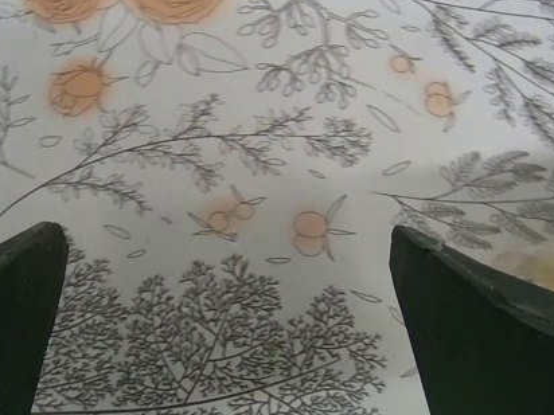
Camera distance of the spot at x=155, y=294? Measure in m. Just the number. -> 0.167
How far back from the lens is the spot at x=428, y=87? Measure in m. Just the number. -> 0.197
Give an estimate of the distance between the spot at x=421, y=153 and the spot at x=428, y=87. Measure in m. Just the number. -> 0.026
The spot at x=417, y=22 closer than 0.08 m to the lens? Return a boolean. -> false
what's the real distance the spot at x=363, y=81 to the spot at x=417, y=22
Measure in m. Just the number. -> 0.034
